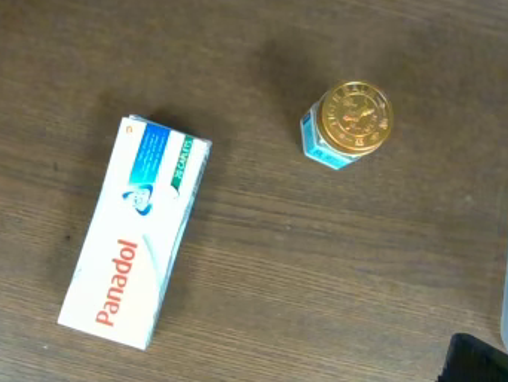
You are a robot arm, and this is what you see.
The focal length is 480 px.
Query: How far away is the gold-lidded jar from the hand's fingertips, in millimetres?
Result: approx 190 mm
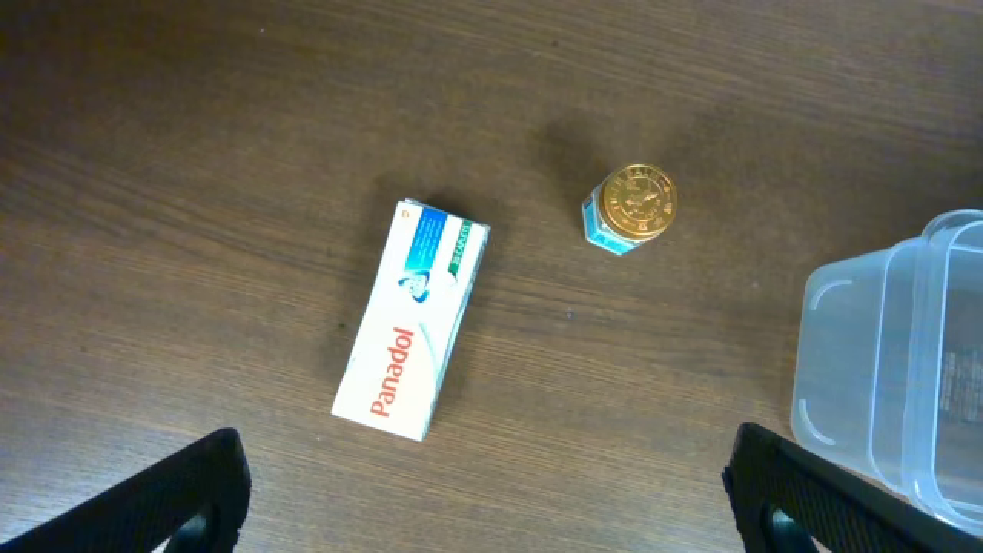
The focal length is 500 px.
Query: How far away is the gold-lidded jar from the hand's fingertips, in millimetres?
Result: approx 189 mm
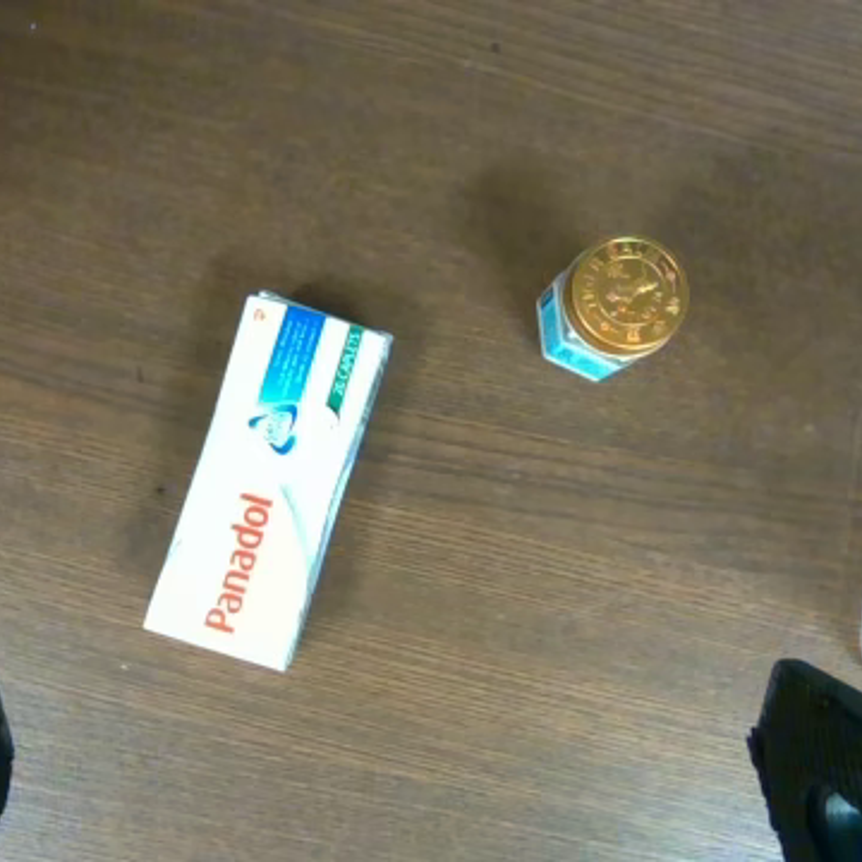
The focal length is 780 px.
Query: How far away is the gold-lidded jar from the hand's fingertips, in millimetres?
Result: approx 190 mm
